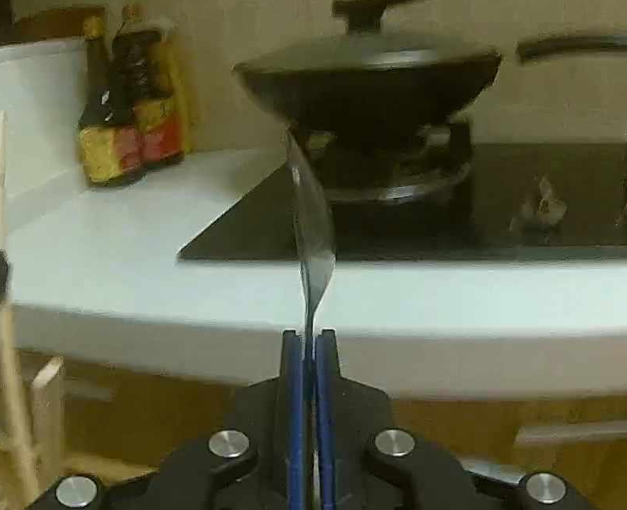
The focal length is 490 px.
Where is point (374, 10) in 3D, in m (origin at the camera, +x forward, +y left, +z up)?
(0.506, -0.071, 0.281)

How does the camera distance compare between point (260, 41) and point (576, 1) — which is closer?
point (576, 1)

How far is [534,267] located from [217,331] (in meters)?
0.232

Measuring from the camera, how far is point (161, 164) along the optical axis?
800mm

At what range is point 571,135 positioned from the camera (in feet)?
2.427

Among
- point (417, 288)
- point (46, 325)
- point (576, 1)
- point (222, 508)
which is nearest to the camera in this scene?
point (222, 508)

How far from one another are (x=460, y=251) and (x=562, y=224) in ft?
0.344

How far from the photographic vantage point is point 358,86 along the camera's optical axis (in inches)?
17.01

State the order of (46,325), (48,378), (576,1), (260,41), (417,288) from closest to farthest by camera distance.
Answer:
(48,378) → (417,288) → (46,325) → (576,1) → (260,41)

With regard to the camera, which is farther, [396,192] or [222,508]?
[396,192]

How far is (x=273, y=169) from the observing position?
0.698 m

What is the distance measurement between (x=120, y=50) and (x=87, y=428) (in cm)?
59.3

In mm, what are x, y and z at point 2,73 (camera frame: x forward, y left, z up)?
(553, 445, 254)

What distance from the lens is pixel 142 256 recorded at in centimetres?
44.2

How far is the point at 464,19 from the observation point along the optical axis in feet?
2.327

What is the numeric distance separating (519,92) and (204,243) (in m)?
0.600

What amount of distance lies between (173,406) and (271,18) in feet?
2.235

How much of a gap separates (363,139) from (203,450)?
1.587ft

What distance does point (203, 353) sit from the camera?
33.2 centimetres

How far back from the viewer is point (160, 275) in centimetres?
39.9

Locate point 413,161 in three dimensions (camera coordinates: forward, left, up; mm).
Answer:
(536, -114, 106)

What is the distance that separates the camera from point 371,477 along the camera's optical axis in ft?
0.246

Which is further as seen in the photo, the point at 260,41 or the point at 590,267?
the point at 260,41
